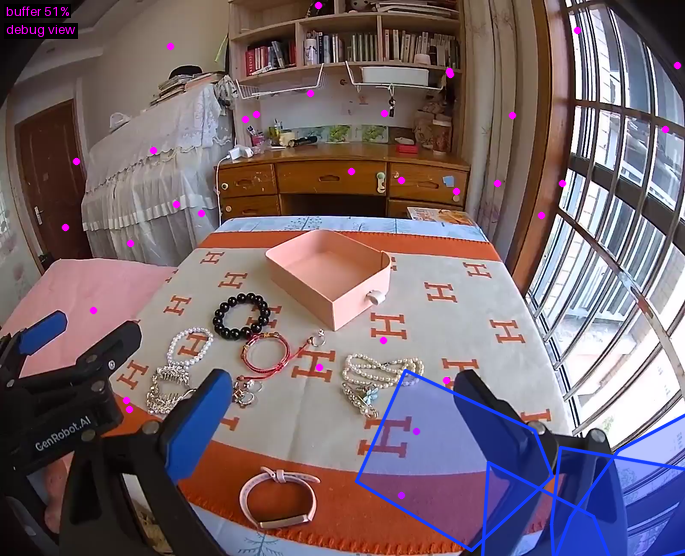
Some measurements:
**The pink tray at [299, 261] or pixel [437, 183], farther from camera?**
pixel [437, 183]

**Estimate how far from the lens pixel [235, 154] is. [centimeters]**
~110.9 cm

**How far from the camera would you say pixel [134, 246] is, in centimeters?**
~130.8 cm

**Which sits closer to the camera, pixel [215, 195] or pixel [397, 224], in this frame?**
pixel [397, 224]

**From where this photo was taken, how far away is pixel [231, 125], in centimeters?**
~116.4 cm

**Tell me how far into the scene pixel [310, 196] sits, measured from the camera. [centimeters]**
~124.7 cm

